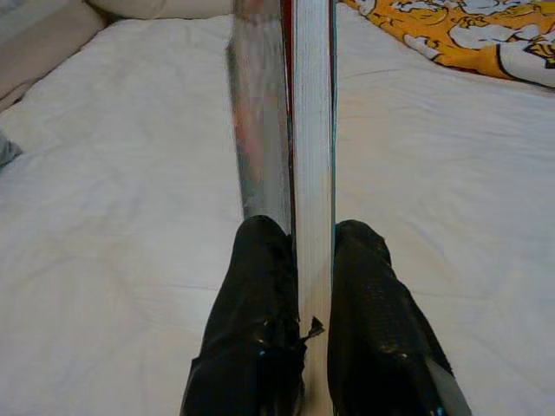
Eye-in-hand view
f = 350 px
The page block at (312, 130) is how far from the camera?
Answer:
7.8 cm
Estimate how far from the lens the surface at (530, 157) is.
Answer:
41.4 cm
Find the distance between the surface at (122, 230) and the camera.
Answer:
33.4 cm
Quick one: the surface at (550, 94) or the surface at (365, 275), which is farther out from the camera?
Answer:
the surface at (550, 94)
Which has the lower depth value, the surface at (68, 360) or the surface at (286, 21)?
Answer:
the surface at (286, 21)
